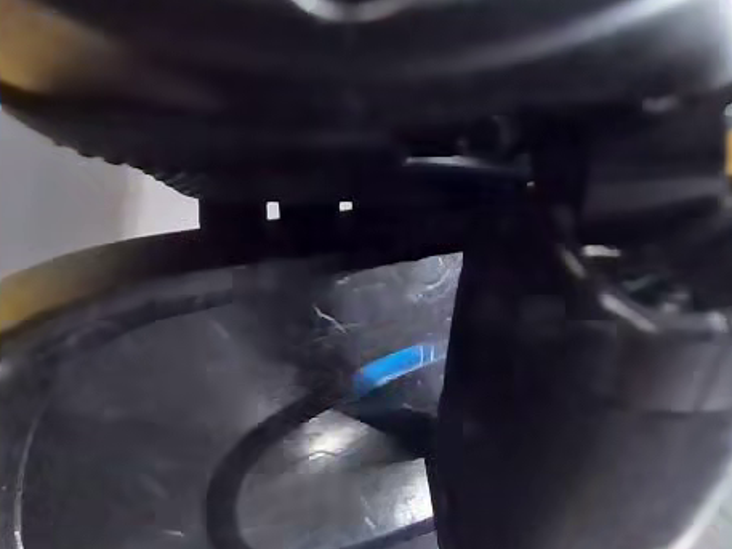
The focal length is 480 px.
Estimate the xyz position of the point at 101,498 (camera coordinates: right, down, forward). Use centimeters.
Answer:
(-5.2, 4.4, 8.8)

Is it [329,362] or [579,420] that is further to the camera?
[329,362]

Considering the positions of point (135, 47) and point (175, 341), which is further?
point (175, 341)

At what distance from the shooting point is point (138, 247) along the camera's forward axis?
0.090 m

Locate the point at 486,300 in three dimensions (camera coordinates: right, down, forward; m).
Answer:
(0.018, 0.004, 0.074)

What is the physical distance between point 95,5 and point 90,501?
0.282ft

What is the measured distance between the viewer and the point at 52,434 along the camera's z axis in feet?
0.268

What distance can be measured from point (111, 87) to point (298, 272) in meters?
0.044

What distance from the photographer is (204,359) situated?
0.295 ft

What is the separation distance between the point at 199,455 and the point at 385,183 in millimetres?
68

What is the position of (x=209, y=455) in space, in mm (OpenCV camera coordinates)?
(-33, 39, 96)

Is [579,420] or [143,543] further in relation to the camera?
[143,543]

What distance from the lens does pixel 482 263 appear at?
7.4 cm

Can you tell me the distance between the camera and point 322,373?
0.336ft

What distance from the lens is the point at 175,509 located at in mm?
96

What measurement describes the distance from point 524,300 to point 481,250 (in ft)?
0.038

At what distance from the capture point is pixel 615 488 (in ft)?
0.213

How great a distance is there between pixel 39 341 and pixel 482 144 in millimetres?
74

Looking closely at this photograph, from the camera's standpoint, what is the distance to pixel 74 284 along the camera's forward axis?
8.1 cm

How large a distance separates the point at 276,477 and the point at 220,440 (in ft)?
0.058

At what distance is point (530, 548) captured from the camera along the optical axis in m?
0.076
